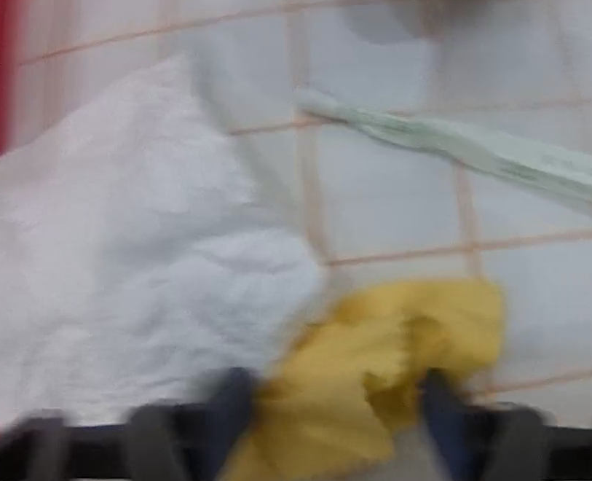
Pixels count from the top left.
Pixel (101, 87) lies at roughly 19.2 cm from the camera.
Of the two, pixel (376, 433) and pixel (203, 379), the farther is pixel (203, 379).
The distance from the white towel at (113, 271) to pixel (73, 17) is 11.2 cm.
